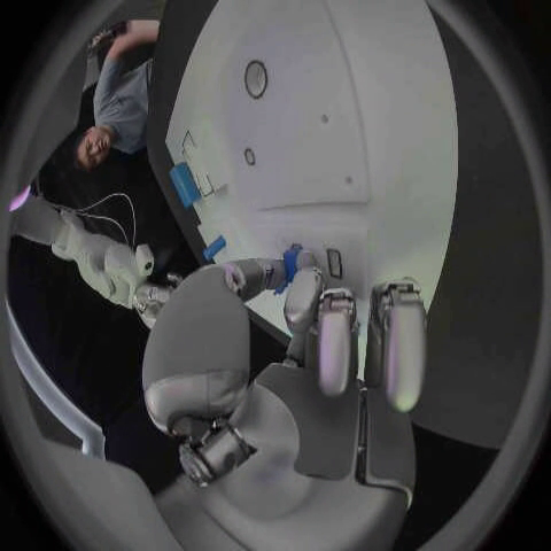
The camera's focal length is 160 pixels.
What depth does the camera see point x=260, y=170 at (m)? 0.119 meters from the camera.
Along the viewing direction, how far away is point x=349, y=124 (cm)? It's about 6.2 centimeters away.
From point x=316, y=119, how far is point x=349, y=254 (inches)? Approximately 3.0 inches.
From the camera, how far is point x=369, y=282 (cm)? 11.3 centimeters, roughly.
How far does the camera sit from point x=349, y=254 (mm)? About 110 millimeters from the camera.
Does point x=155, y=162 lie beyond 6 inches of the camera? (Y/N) Y
